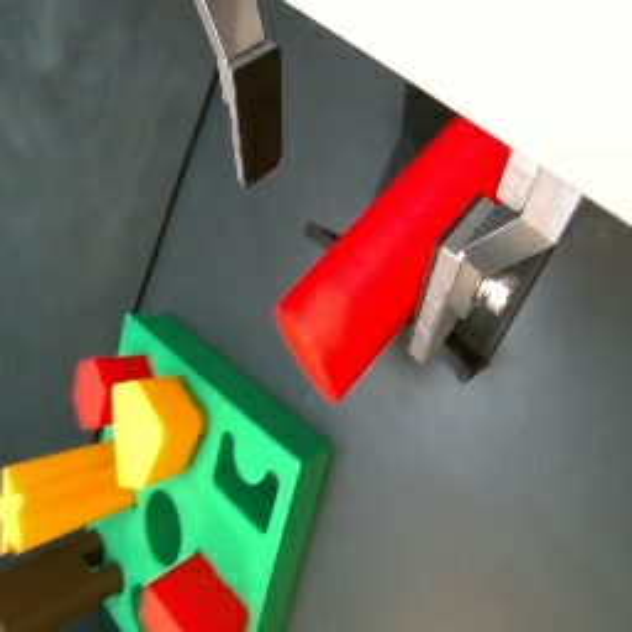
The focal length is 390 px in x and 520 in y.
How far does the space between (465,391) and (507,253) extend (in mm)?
188

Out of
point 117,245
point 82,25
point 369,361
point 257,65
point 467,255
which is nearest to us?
point 467,255

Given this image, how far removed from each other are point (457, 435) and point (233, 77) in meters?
0.224

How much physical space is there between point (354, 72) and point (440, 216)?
0.164 metres

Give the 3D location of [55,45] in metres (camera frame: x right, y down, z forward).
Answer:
(-0.235, -0.191, 0.356)

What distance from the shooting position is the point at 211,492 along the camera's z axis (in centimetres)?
32.8

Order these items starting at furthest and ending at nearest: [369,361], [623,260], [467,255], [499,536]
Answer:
[499,536] > [623,260] > [369,361] > [467,255]

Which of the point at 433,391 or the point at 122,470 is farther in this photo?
the point at 122,470

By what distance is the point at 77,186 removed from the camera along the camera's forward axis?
0.399 metres

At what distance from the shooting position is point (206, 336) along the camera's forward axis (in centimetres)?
40.1

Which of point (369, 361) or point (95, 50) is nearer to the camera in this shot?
point (369, 361)

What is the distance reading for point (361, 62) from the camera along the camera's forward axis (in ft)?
1.023

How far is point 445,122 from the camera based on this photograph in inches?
10.05

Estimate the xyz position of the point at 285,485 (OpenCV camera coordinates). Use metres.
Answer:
(-0.017, 0.093, 0.288)

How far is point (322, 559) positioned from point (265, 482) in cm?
7.1

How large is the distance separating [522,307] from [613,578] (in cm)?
12.9

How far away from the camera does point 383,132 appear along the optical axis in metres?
0.301

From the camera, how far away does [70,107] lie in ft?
1.227

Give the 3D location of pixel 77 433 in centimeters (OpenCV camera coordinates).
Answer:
(-29.7, 11.0, 49.3)

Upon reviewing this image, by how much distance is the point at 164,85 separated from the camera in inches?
15.06

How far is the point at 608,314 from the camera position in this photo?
0.227 meters

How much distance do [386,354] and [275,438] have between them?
9.8 cm

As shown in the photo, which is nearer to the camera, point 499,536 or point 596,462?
point 596,462
